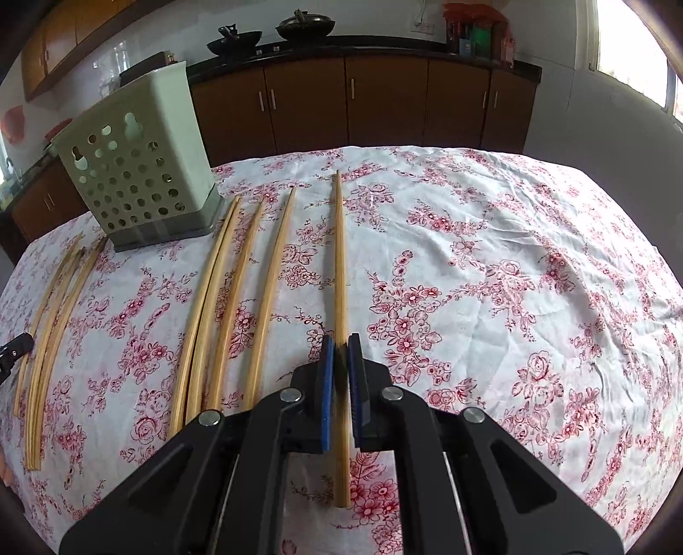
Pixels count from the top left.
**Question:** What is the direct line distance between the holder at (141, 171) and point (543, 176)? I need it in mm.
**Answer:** 473 millimetres

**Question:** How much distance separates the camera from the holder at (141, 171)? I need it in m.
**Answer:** 0.147 metres

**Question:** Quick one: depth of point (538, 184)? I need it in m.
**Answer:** 0.255 metres

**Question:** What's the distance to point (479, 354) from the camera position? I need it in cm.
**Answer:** 12.4 centimetres

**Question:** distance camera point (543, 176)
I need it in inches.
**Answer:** 11.0 inches

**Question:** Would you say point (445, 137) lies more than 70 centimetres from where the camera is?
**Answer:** Yes

